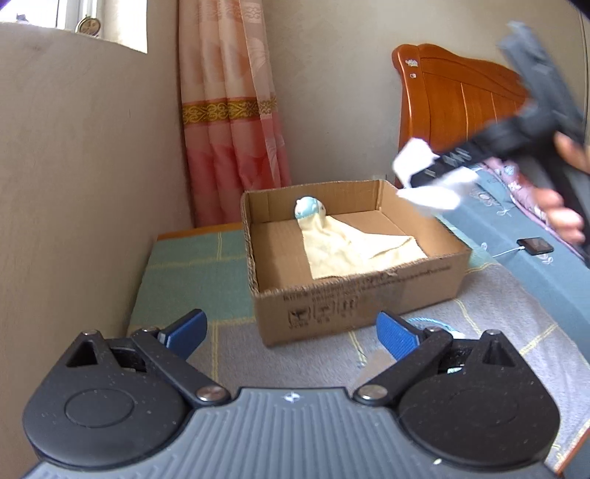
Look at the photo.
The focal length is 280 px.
(1) The surface at (155,44) or the surface at (100,279): which one is farther away from the camera? Reply in plain English.
Solution: My answer is the surface at (155,44).
(2) does the surface at (223,193) exceed 500 mm in distance from the camera
Reply YES or NO.
Solution: YES
(3) How far away from the viewer does the surface at (405,211) sit? Reply in plain English.
Solution: Around 402 mm.
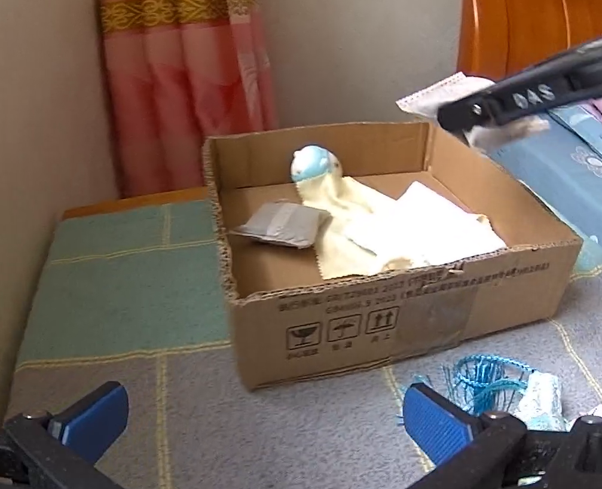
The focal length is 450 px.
(4) The surface at (223,311) or the surface at (336,397): which one is farther away from the camera? Reply in plain English.
Solution: My answer is the surface at (223,311).
(5) does the surface at (37,359) exceed 500 mm in distance from the camera
Reply YES or NO.
Solution: NO
(6) How far away from the viewer does the surface at (9,294) sit? Reply in plain English.
Solution: Around 294 mm.
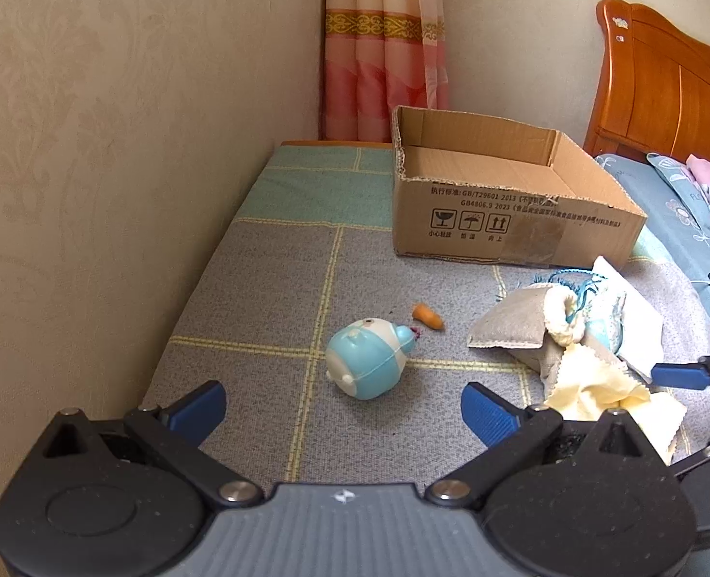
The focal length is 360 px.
(7) The surface at (573,203) or the surface at (281,46): which one is farther away from the camera? Reply in plain English.
Solution: My answer is the surface at (281,46).
(8) does the surface at (273,207) exceed 200 mm in distance from the camera
Reply YES or NO.
Solution: YES
(9) How far away from the viewer does the surface at (528,178) sit? Reply in plain English.
Solution: Around 428 mm.
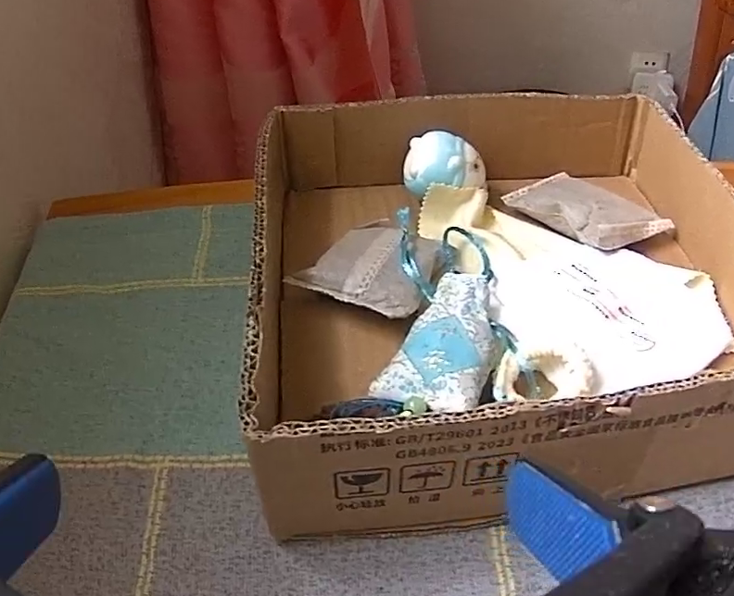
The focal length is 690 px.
(10) The surface at (415,208) or the surface at (677,80): which one is farther away from the camera? Reply in plain English.
Solution: My answer is the surface at (677,80).
(11) does the surface at (433,591) exceed 600 mm in distance from the camera
Reply YES or NO.
Solution: NO
(12) How far away from the viewer does the surface at (416,231) sit? Reply in plain English.
Solution: Around 410 mm.
